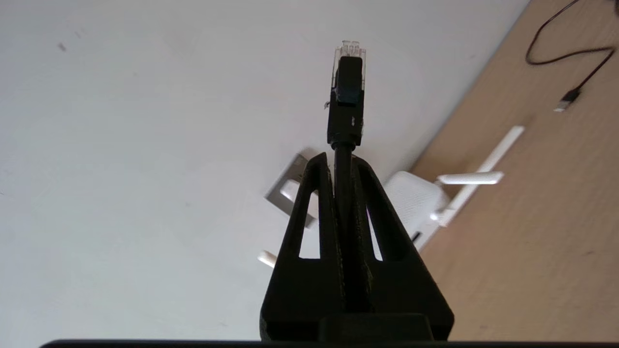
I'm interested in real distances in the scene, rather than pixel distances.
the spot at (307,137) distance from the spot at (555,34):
43.3 centimeters
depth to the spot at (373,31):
51.1 centimeters
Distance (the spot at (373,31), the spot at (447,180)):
26.7 centimeters
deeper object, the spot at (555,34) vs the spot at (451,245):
the spot at (555,34)
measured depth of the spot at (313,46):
48.1 centimeters
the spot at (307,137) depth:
50.0 centimeters
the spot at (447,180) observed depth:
45.3 centimeters
